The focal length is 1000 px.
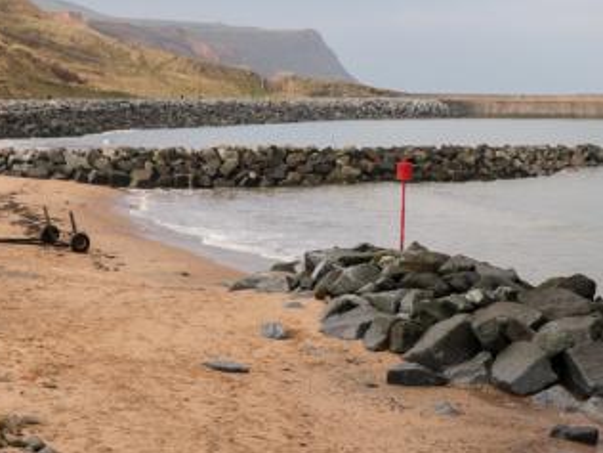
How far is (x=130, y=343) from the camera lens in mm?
14019

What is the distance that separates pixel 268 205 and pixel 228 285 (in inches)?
681

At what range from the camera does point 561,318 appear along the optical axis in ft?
51.5

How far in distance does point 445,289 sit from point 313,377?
4908mm

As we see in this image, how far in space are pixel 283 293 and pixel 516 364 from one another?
20.1 feet

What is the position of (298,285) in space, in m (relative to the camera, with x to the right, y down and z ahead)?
(-0.03, 1.10, 19.21)

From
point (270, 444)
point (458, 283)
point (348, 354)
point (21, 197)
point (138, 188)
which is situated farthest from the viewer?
point (138, 188)

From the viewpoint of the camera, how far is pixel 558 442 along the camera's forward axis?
11502mm

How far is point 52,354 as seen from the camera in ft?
42.3

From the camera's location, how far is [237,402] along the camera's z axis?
39.0ft

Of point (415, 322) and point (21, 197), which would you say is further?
point (21, 197)

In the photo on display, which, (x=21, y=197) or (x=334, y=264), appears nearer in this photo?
(x=334, y=264)

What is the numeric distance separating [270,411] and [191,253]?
43.1 ft

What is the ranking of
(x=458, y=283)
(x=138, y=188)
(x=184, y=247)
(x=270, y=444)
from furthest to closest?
1. (x=138, y=188)
2. (x=184, y=247)
3. (x=458, y=283)
4. (x=270, y=444)

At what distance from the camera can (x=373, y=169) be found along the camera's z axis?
47.8 meters

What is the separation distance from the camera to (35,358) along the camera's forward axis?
12573mm

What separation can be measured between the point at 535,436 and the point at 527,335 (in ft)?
10.2

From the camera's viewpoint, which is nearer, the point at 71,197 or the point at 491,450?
the point at 491,450

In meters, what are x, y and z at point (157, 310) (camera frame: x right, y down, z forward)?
(-2.20, 1.28, 16.19)

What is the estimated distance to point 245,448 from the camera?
33.8ft

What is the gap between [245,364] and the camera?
13582 millimetres

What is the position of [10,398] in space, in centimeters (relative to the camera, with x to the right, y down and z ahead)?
(-289, 170, 1080)

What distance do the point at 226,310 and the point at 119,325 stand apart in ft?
7.65
